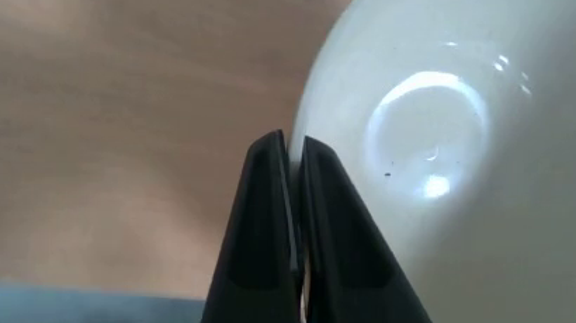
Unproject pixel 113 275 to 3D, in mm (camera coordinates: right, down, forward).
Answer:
(-66, 43, 167)

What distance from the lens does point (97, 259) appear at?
0.540ft

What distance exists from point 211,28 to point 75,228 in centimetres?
10.0

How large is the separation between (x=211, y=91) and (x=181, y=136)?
0.02 meters

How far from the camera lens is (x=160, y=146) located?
18.2 cm

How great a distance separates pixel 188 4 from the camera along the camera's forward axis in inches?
7.63

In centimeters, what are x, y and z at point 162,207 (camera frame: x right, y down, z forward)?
(-5.0, 1.8, 17.8)

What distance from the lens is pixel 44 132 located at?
162 mm

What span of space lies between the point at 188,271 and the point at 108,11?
109 mm

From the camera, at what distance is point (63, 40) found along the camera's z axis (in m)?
0.17

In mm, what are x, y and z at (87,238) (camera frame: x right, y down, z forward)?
(-75, 29, 164)

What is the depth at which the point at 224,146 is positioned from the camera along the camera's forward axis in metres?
0.20

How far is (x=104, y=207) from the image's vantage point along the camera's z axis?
168 mm

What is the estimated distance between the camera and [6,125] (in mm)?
157

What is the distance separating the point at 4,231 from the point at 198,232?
0.232 feet

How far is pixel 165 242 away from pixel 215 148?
0.147 feet

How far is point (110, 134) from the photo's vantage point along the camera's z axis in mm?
173
